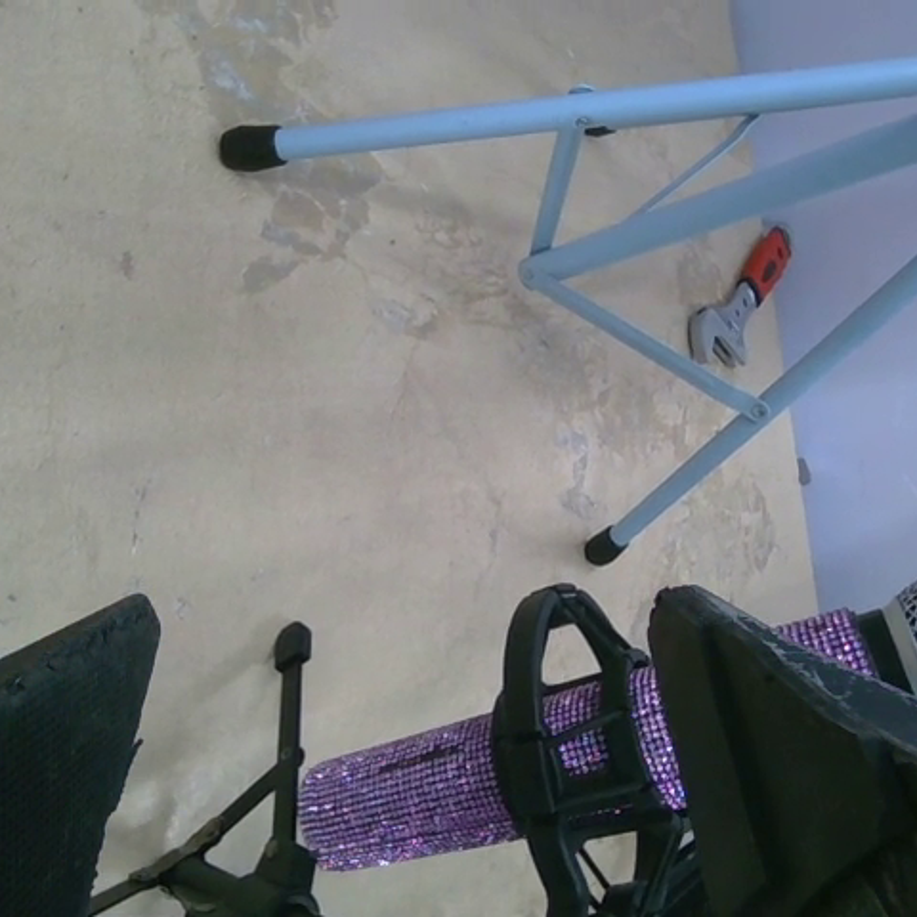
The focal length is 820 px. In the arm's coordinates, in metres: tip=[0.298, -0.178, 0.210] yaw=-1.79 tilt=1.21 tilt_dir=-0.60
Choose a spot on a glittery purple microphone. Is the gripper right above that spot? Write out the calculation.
Glittery purple microphone: pixel (398, 801)
Spot straight below the gripper: (30, 623)
Error right in the picture ≈ 0.076 m
Error up in the picture ≈ -0.054 m
Picture right, in the arm's axes = (cos(yaw), sin(yaw)) = (cos(-1.79), sin(-1.79)) = (-0.217, -0.976)
Picture up, in the arm's axes = (-sin(yaw), cos(yaw)) = (0.976, -0.217)
Move = error right · picture right + error up · picture up = 0.076 · (-0.217, -0.976) + (-0.054) · (0.976, -0.217) = (-0.069, -0.062) m
Target = tip + move = (0.298, -0.178) + (-0.069, -0.062) = (0.229, -0.240) m
Distance to move = √((-0.069)² + (-0.062)²) = 0.093 m
Lined up (within 0.02 m)? 0.093 ≥ 0.02, so no
